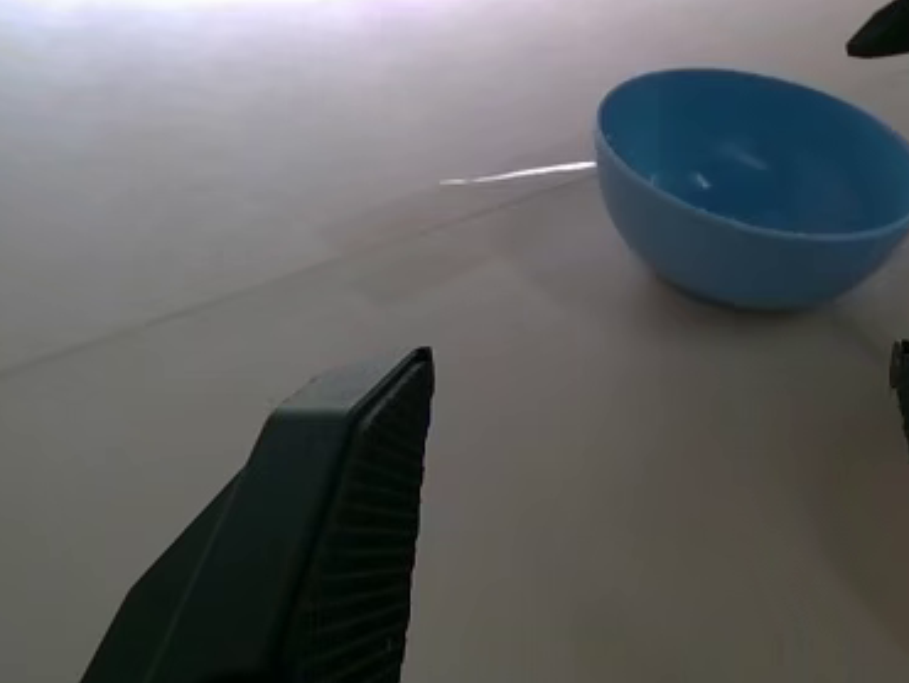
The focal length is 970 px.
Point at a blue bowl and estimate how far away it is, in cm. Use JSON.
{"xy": [760, 190], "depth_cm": 40.8}
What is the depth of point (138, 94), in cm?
44.0
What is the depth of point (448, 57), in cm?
51.0
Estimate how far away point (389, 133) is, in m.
0.437
